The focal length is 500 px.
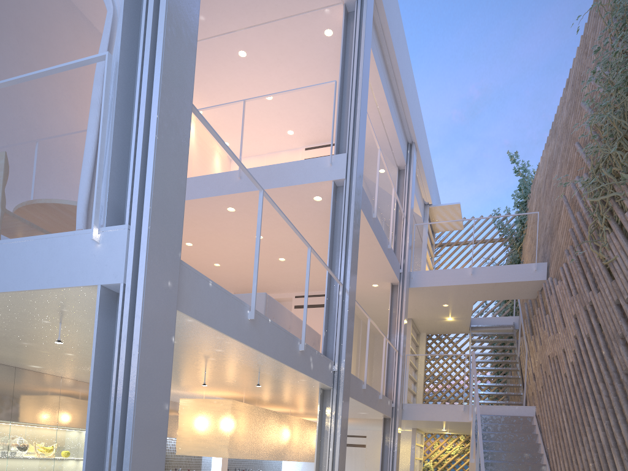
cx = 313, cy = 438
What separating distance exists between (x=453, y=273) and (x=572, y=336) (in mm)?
1792

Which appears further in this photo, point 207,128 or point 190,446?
point 190,446

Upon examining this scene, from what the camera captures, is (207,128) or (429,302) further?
(429,302)

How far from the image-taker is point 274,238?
13.5 ft

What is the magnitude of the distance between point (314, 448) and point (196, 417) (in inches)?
70.3

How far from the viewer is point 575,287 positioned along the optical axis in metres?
3.52

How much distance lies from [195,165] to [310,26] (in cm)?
152

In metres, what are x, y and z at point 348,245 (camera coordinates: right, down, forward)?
(0.21, -1.22, 3.17)

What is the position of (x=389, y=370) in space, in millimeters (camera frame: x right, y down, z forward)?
(740, -673, 4970)

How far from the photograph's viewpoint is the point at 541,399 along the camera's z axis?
4411 millimetres

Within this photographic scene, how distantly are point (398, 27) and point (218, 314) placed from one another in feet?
11.9

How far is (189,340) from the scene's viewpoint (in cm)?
204

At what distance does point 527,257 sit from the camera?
5950mm

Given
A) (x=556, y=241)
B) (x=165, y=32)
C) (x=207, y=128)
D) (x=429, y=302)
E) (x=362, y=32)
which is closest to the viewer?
(x=165, y=32)

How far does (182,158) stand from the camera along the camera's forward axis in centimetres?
149

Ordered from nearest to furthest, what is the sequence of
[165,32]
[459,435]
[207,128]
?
[165,32]
[207,128]
[459,435]

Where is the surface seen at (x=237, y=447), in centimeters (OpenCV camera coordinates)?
(-56, 7, 367)

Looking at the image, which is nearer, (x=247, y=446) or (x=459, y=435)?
(x=247, y=446)

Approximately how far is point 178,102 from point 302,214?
7.70 ft

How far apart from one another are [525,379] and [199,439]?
11.0 ft

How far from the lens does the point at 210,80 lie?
4010 mm

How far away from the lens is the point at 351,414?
15.6ft

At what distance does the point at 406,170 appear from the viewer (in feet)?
16.3
